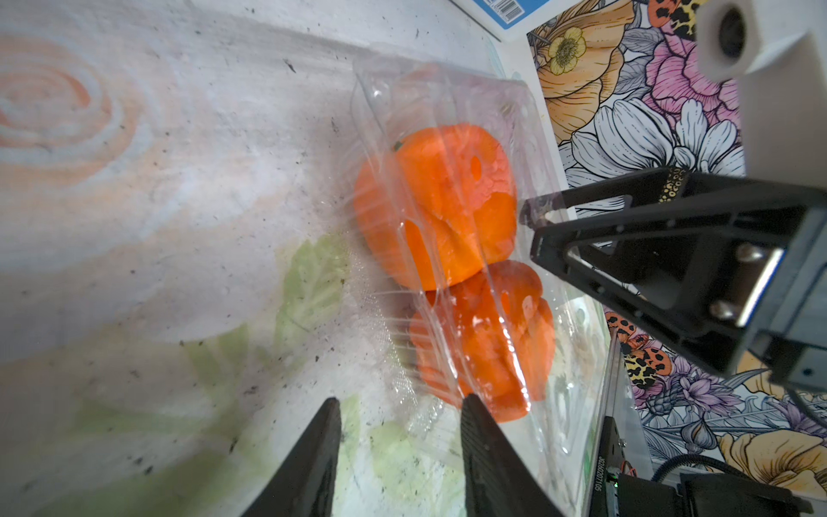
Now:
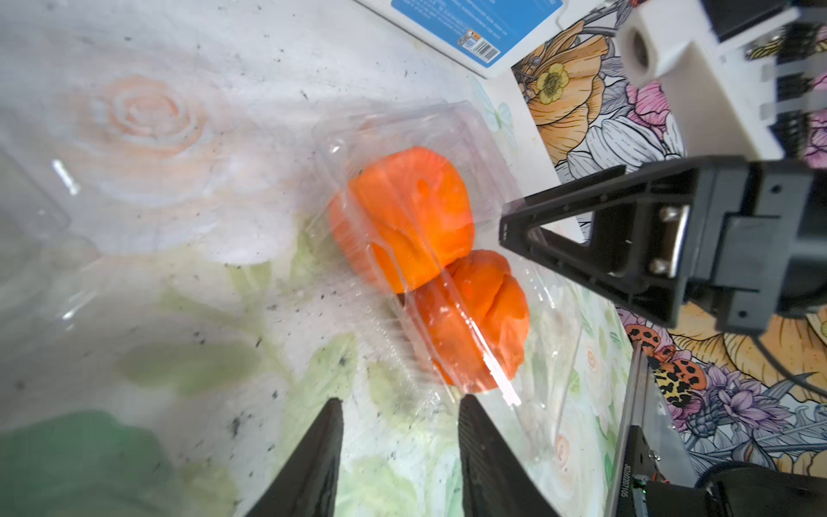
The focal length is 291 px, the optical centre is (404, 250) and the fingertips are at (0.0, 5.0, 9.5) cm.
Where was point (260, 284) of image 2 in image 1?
[233, 361]
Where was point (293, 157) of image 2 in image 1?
[277, 163]
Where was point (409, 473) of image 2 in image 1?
out of view
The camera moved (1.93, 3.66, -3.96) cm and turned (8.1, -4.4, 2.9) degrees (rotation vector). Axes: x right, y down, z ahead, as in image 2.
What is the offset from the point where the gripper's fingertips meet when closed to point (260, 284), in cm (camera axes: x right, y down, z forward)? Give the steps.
In image 1: (233, 361)
Lens distortion: small
Without the rotation = (233, 361) rotated by (-8.1, 4.4, -2.9) degrees = (258, 414)
Shift in y = 414 - 284 = 130 px
Pixels from centre = 414 - 250 = 164 px
Depth = (focal length × move down - pixels from centre × move ahead) / shift = (291 × 3.66 - 164 × (-3.96)) / 130 = (1065.06 - (-649.44)) / 130 = 1714.5 / 130 = 13.2 cm
Right of the camera = (x - centre x) × depth / focal length = (260 - 404) × 13.2 / 291 = -6.5 cm
Down from the camera = (y - centre y) × depth / focal length = (284 - 250) × 13.2 / 291 = 1.5 cm
From the fingertips = (right, down, depth) - fingertips = (-6.5, 1.5, 13.2) - (0.0, 5.0, 9.5) = (-6.5, -3.5, 3.7) cm
Between the fingers? no
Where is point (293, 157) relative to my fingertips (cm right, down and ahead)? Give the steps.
In image 1: (277, 163)
Lens distortion: small
Without the rotation = (277, 163) rotated by (-8.1, 4.4, -2.9) degrees = (303, 214)
Shift in y = 214 - 157 = 57 px
Pixels from centre = 214 - 250 = -36 px
Depth = (focal length × move down - pixels from centre × move ahead) / shift = (291 × 3.66 - (-36) × (-3.96)) / 57 = (1065.06 - 142.56) / 57 = 922.5 / 57 = 16.2 cm
Right of the camera ≈ -6.2 cm
Down from the camera ≈ -4.9 cm
From the fingertips = (right, down, depth) - fingertips = (-6.2, -4.9, 16.2) - (0.0, 5.0, 9.5) = (-6.2, -9.9, 6.7) cm
Between the fingers? no
